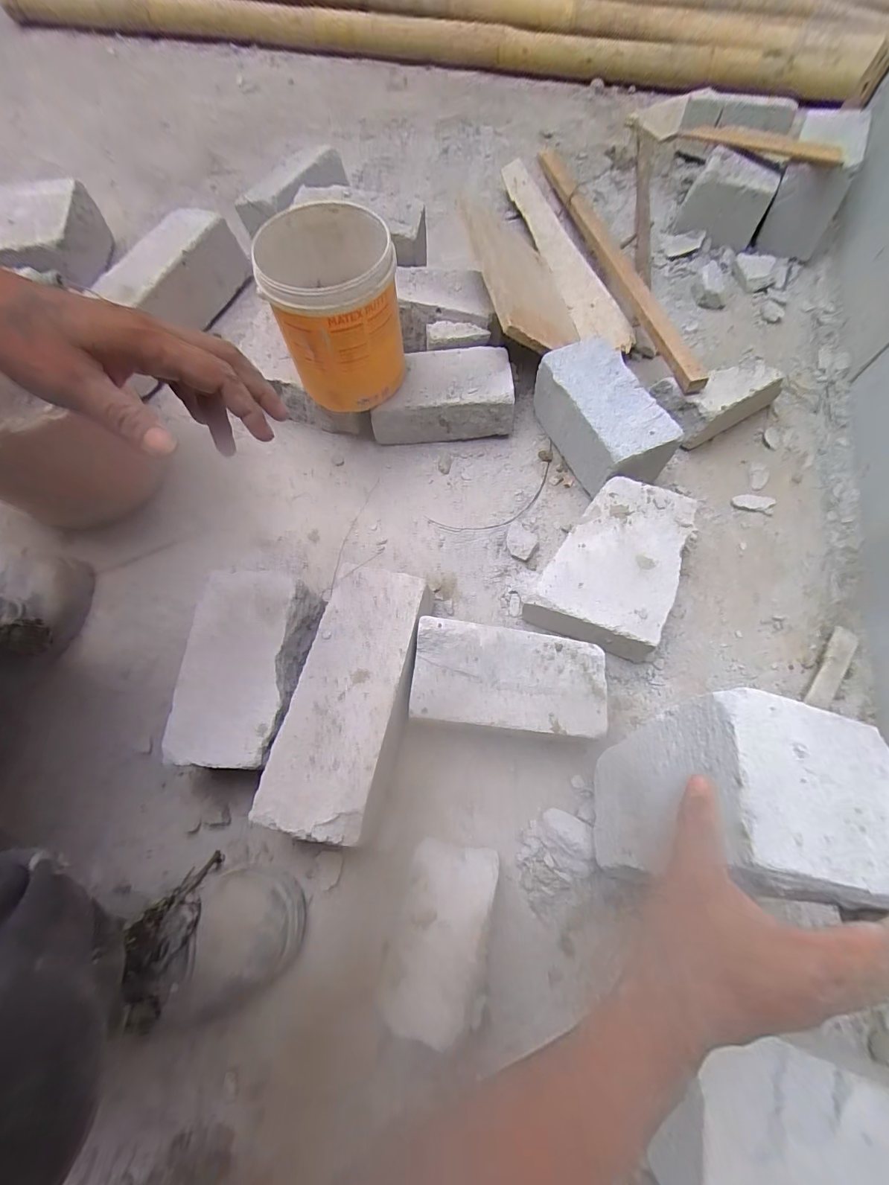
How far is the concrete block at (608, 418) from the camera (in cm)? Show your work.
Endpoints: (545, 354), (652, 483)
Actual span ≈ 23.5 cm
Span in the image = √((652 − 545)² + (483 − 354)²) = 168 px
Focal length ≈ 430 px
Distance from the camera = focal length × actual span ÷ span in the image = 430 × 23.5 ÷ 168 = 60.1 cm
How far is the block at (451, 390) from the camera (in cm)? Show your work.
Endpoints: (370, 413), (515, 402)
Actual span ≈ 21.6 cm
Span in the image = √((515 − 370)² + (413 − 402)²) = 145 px
Distance from the camera = focal length × actual span ÷ span in the image = 430 × 21.6 ÷ 145 = 64.1 cm
